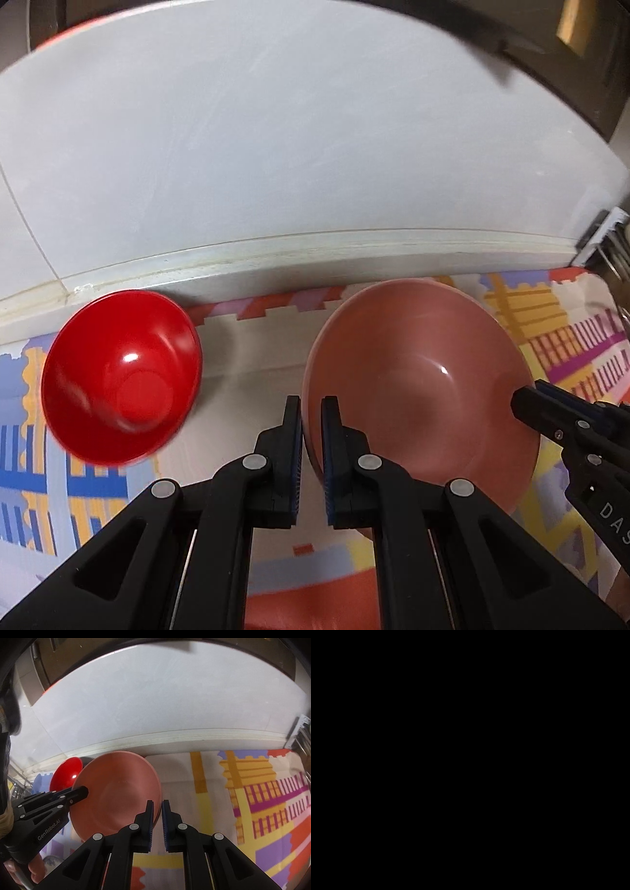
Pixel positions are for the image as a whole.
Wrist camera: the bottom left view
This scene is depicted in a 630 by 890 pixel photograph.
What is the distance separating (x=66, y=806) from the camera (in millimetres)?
99

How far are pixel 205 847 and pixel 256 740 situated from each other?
0.311 meters

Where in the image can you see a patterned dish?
[52,861]

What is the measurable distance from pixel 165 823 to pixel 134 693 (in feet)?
0.653

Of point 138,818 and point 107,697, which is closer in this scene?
point 138,818

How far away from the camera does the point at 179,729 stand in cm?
24.0

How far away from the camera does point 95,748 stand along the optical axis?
270 millimetres

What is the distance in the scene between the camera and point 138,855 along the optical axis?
166mm

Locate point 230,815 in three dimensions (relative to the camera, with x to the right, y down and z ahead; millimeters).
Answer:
(135, 81, 181)

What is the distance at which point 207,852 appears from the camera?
0.062m

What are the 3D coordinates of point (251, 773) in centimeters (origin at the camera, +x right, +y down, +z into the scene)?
(21.8, 0.6, 21.6)

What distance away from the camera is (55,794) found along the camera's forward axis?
0.366 ft

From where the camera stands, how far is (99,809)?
0.157m

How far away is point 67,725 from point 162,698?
8.75 inches

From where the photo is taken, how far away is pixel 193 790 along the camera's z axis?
22.0 centimetres

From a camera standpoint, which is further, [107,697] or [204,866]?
[107,697]

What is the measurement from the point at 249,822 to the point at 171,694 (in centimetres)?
27.6

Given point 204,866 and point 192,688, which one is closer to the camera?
point 204,866

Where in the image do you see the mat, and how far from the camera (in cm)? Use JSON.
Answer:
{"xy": [253, 793], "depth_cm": 19.3}
